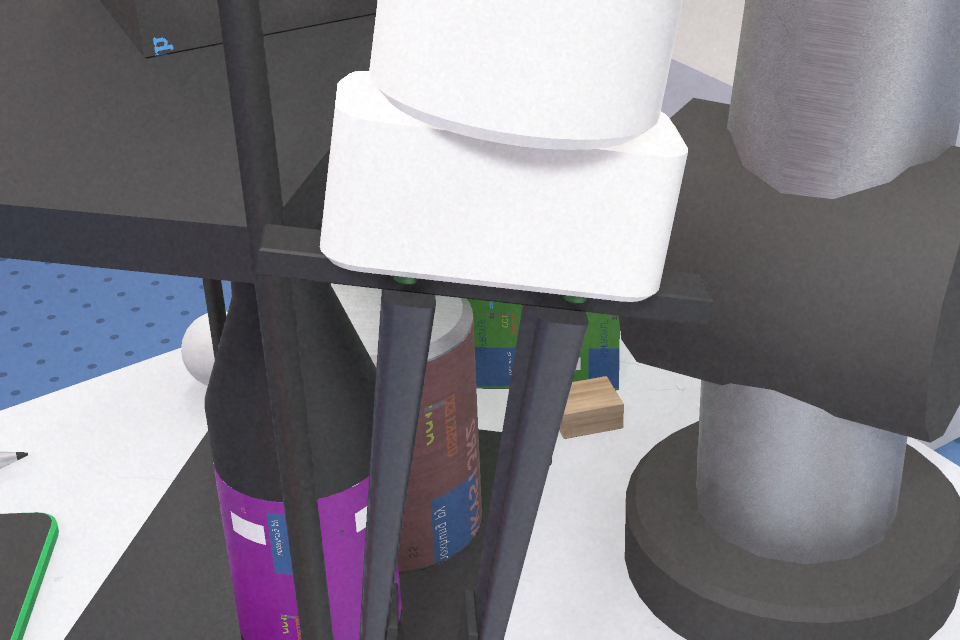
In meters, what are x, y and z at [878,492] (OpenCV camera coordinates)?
(0.157, 0.068, 0.591)

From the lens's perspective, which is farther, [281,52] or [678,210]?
[678,210]

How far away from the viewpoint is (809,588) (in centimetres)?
58.6

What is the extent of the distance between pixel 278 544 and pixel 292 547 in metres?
0.11

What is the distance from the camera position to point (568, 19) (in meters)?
0.26

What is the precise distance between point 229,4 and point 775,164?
269mm

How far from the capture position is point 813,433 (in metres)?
0.56

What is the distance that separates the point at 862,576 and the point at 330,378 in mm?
242

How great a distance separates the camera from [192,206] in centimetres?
35.6

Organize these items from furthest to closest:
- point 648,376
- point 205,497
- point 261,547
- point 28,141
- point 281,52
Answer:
1. point 648,376
2. point 205,497
3. point 261,547
4. point 281,52
5. point 28,141

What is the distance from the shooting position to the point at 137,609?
2.028 feet

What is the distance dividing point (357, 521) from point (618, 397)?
0.26 m

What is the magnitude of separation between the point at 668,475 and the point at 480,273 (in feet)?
1.23

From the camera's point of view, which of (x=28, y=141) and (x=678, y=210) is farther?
(x=678, y=210)

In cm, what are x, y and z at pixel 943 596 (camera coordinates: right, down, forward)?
(18.5, 11.0, 59.7)

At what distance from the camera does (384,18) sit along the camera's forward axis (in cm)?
27.6

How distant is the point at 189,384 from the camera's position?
787 millimetres

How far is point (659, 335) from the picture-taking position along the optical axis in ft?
1.85

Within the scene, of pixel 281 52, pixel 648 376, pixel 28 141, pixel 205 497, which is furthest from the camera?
pixel 648 376

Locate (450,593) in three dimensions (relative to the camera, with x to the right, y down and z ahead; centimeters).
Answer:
(-1.2, 11.3, 62.0)

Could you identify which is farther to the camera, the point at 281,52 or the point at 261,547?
the point at 261,547

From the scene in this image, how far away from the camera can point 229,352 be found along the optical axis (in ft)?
1.58

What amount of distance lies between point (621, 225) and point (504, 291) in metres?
0.03
